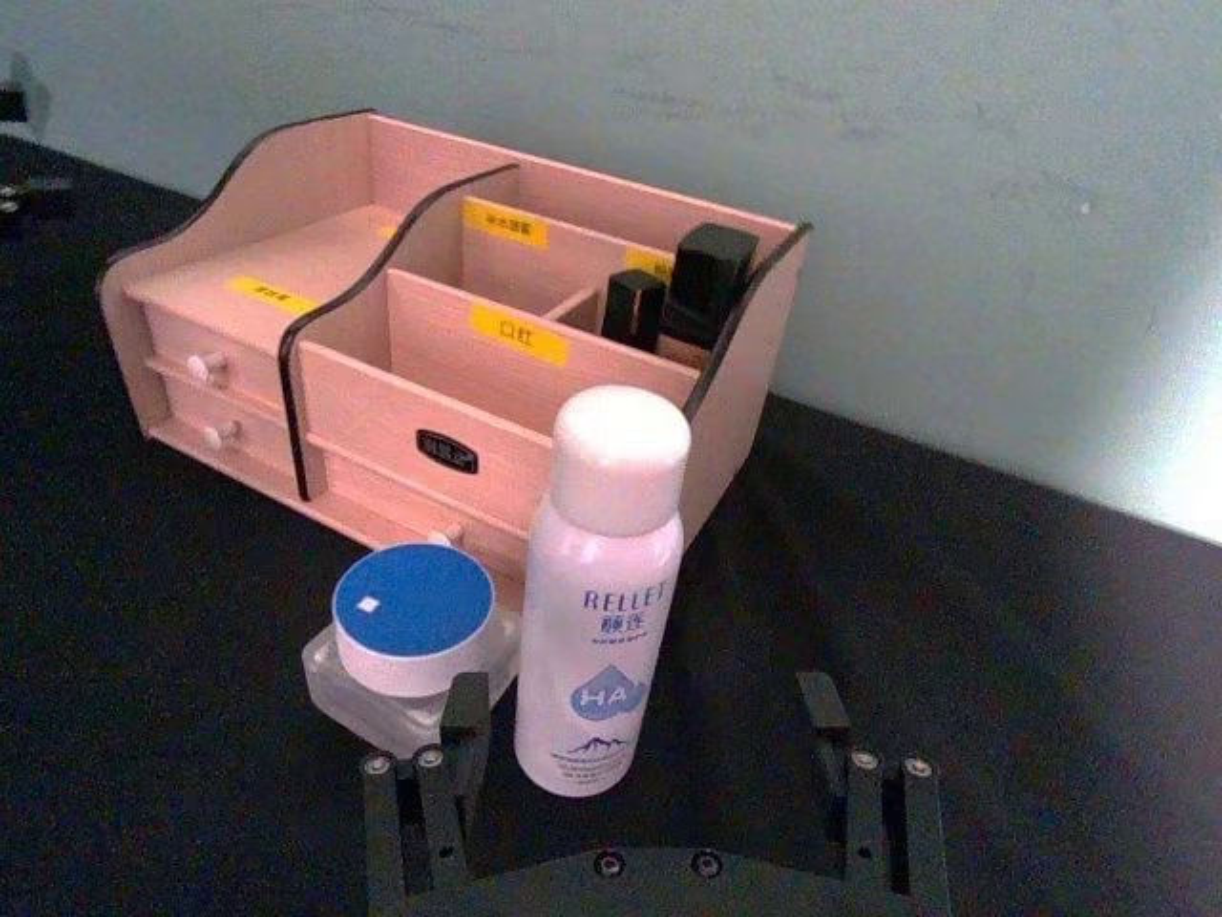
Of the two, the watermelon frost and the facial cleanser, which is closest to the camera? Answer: The facial cleanser
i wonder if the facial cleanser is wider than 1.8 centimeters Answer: Yes
